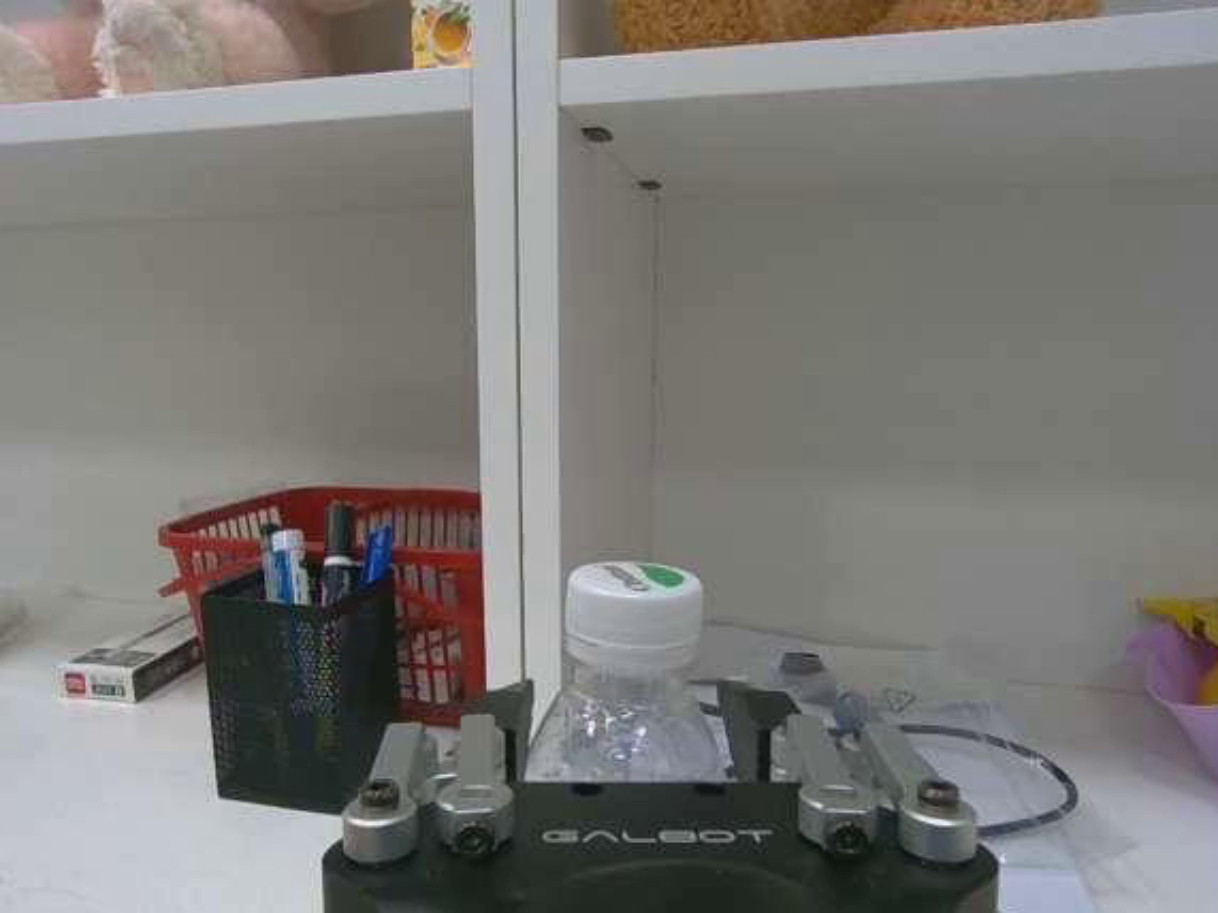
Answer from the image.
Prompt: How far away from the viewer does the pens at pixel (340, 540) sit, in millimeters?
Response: about 459 mm

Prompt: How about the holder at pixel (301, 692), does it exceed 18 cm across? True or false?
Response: false

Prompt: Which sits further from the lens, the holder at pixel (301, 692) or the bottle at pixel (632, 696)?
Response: the holder

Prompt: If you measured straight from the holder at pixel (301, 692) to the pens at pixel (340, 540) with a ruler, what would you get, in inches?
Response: about 3.6 in

